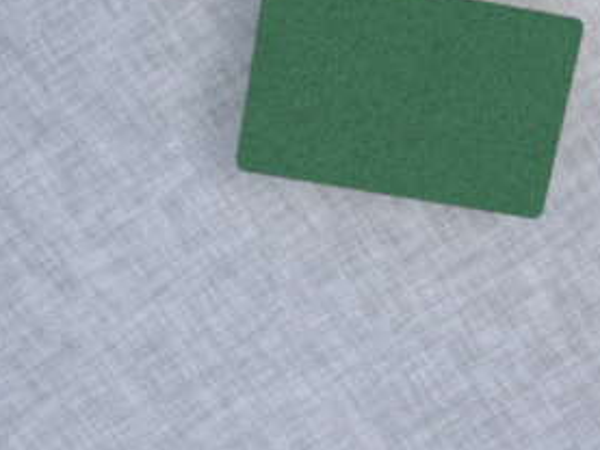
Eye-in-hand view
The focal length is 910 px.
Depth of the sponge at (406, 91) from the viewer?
30.4 cm
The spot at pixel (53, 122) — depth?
33.3 cm
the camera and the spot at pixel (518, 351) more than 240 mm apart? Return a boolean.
true
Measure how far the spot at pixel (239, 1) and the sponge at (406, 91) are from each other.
7.0 cm
